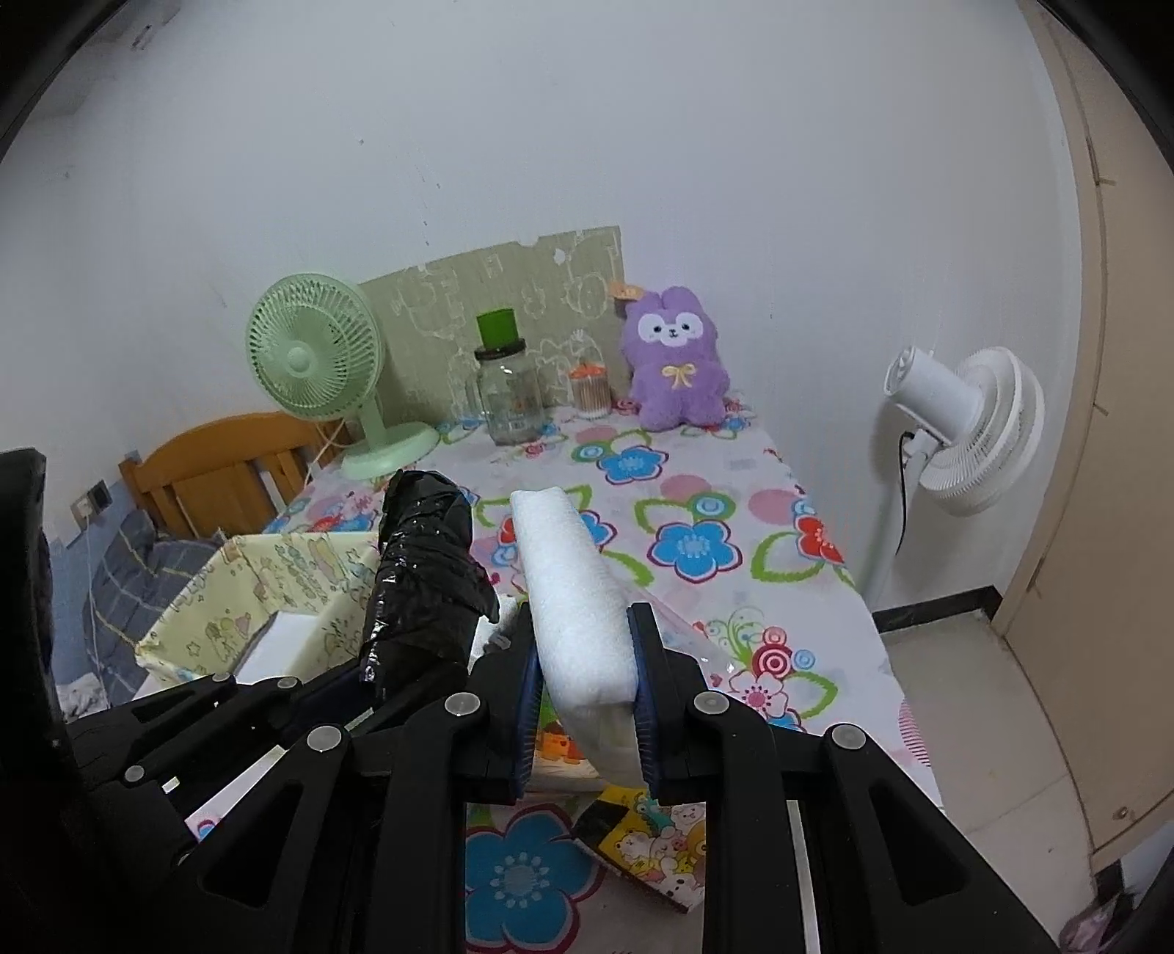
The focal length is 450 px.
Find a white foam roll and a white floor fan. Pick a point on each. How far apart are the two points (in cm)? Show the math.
White foam roll: pixel (577, 601), depth ≈ 10.4 cm
White floor fan: pixel (972, 475), depth ≈ 46.6 cm
Difference in the image plane ≈ 56.1 cm
Depth difference = 46.6 - 10.4 = 36.2 cm
Straight-line distance = √(difference in the image plane² + depth difference²) = √(56.1² + 36.2²) = 66.8 cm
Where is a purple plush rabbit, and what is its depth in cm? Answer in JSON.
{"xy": [670, 339], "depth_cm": 58.0}
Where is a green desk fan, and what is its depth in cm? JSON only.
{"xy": [312, 339], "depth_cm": 47.8}
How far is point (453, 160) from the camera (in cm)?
53.7
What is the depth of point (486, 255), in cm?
62.6
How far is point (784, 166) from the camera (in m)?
0.506
